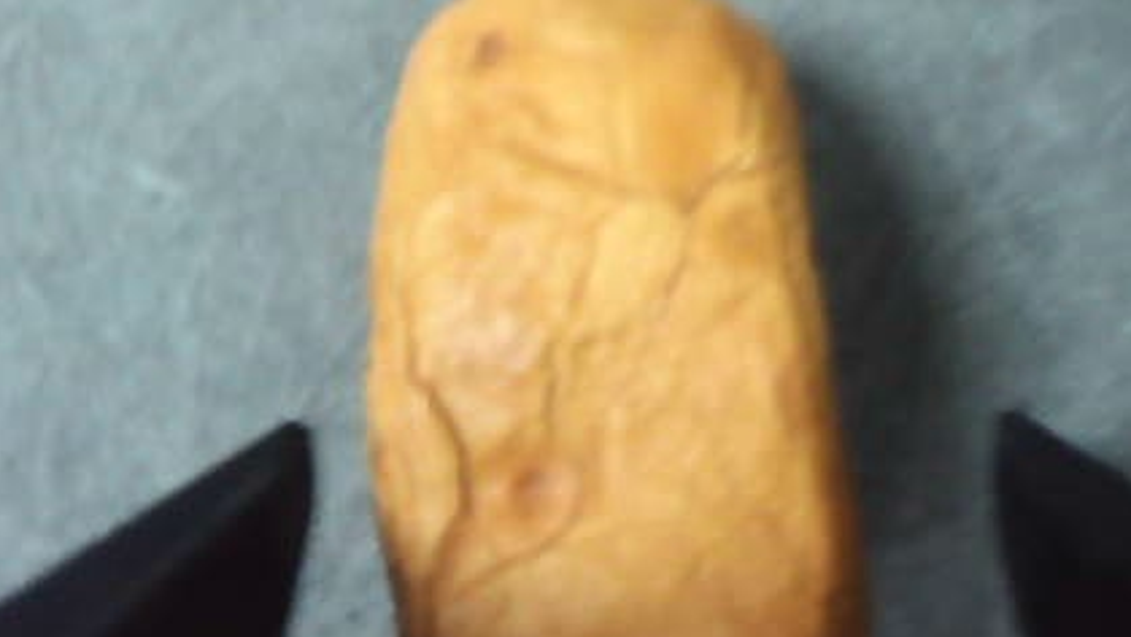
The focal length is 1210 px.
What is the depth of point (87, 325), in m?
0.170
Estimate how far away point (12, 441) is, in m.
0.167
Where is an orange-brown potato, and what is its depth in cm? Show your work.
Position in the image: (616, 495)
Edges: (370, 422), (826, 369)
Size in the image = √((826 − 370)² + (422 − 369)²) = 459 px
True size ≈ 4.3 cm
Distance = focal length × true size / size in the image = 1210 × 4.3 / 459 = 11.3 cm
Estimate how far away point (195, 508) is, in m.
0.101
